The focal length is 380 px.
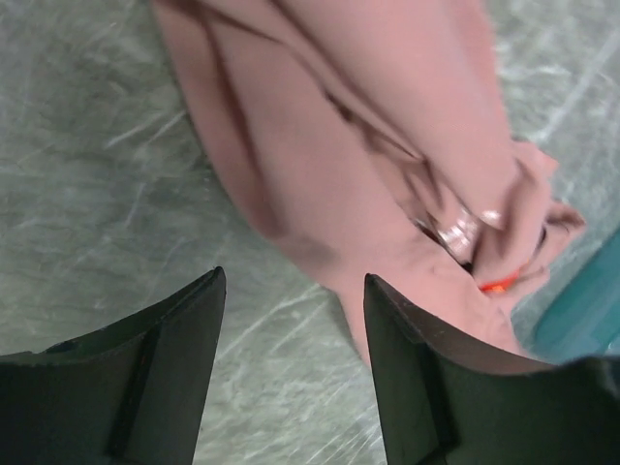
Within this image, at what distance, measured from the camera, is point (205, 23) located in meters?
0.13

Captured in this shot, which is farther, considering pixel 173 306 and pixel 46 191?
pixel 46 191

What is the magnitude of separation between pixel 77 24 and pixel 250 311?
0.15m

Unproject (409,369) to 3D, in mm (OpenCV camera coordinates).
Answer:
(22, 30, 83)

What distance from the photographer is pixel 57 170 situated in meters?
0.13

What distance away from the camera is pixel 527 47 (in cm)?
24.1

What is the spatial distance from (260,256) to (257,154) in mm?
62

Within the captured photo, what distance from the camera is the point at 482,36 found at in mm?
206

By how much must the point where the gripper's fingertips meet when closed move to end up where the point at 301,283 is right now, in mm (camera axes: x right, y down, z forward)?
(2, 12, 80)

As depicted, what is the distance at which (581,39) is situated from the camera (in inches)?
10.62

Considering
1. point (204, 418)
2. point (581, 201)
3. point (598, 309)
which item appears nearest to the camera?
point (204, 418)

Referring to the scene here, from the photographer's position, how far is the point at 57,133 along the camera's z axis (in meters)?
0.13

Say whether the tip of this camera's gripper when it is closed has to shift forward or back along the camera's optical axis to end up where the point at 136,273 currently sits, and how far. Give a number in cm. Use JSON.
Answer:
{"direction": "forward", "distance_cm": 1.9}

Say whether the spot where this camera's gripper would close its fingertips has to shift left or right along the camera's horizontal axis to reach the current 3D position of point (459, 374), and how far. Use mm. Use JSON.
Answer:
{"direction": "right", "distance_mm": 28}

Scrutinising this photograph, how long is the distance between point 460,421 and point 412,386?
23 mm

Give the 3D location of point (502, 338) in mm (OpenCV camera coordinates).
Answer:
(175, 94, 340)

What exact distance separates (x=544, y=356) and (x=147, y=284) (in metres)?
0.63

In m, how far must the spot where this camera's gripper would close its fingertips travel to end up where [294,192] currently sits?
0.04

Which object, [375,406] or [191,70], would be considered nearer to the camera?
[191,70]

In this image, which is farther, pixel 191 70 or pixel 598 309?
pixel 598 309

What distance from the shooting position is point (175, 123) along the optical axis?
0.15 metres

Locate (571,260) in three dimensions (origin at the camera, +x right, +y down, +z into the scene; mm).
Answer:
(346, 33, 494)

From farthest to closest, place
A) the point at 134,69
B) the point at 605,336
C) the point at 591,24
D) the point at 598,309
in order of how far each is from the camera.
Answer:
1. the point at 605,336
2. the point at 598,309
3. the point at 591,24
4. the point at 134,69

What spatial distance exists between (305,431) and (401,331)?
10.87 inches

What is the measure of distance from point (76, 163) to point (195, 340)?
3.14 inches

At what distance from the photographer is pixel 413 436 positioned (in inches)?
3.15

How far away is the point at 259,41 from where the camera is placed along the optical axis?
0.14 meters
